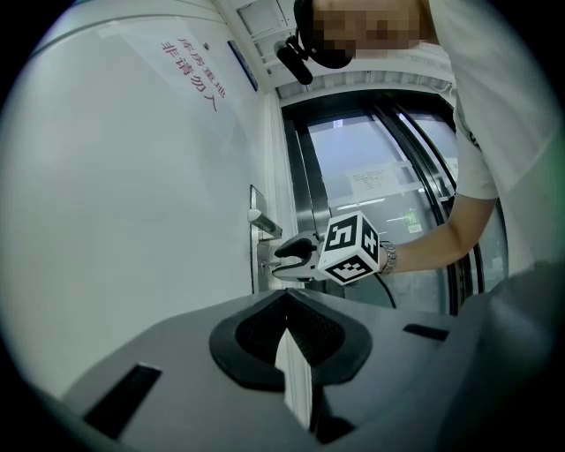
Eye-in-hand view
Point (231, 221) or point (352, 243), farther from camera?
[A] point (231, 221)
[B] point (352, 243)
A

Point (262, 222) or point (192, 245), farther from camera?
[A] point (262, 222)
[B] point (192, 245)
A

Point (285, 106) or point (227, 199), farther from camera?
[A] point (227, 199)
[B] point (285, 106)
B

Find the distance between point (259, 216) and the camera.
[A] 10 centimetres
[B] 20 centimetres
[C] 41 centimetres
B

Estimate how far point (352, 243) lies from point (262, 222) in the physical scene.
[A] 13 centimetres
[B] 47 centimetres
[C] 89 centimetres
[D] 25 centimetres
A

